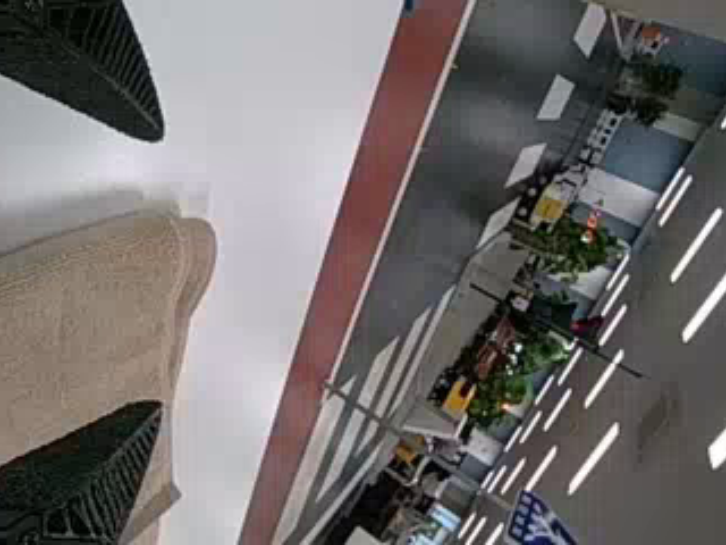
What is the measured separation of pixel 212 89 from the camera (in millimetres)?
313

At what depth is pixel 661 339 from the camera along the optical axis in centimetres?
672.9

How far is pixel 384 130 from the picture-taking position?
2528 mm

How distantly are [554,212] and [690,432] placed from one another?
466.5 cm

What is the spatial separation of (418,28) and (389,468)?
8.232 m

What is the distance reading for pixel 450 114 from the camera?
327.8cm

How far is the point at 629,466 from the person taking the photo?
5.295 meters

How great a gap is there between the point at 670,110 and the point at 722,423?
11551 mm

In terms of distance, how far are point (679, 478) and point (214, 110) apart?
4973mm

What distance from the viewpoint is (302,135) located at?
0.417 meters

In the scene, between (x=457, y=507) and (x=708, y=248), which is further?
(x=457, y=507)

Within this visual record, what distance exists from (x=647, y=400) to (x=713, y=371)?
4.696 ft

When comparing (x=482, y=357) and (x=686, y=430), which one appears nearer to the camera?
(x=686, y=430)

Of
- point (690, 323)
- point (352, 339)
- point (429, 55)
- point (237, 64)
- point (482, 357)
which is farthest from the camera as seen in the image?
point (482, 357)

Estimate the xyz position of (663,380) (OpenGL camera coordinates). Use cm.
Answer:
(352.2, -126.3, -572.8)

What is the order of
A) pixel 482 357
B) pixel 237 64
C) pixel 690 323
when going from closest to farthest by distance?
1. pixel 237 64
2. pixel 690 323
3. pixel 482 357

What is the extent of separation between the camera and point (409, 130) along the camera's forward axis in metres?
2.827

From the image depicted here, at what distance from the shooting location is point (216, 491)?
0.644m

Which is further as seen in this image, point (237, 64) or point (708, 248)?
point (708, 248)

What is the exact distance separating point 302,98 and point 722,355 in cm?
546.1

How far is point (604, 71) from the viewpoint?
9.792 meters

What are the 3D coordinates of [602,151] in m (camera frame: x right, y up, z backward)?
(6.729, 3.418, -13.747)

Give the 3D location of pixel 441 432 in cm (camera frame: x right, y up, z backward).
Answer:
(119.9, -245.0, -752.8)
